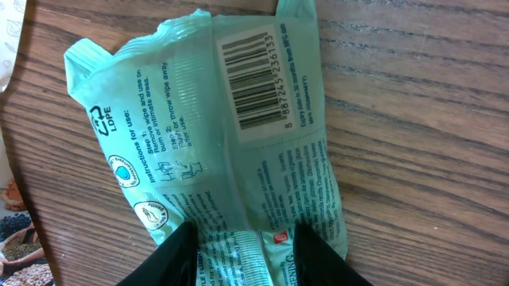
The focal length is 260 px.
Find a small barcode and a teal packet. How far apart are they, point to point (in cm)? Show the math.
Small barcode: at (250, 54), depth ≈ 7.8 cm
Teal packet: at (202, 100), depth ≈ 8.1 cm
Gap in the image plane ≈ 2.0 cm
Depth gap = 8.1 − 7.8 = 0.3 cm
Distance = √(gap in the image plane² + depth gap²) = √(2.0² + 0.3²) = 2.0 cm
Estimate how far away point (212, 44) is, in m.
0.08
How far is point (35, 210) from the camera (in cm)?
12.8
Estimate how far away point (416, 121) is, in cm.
9.3
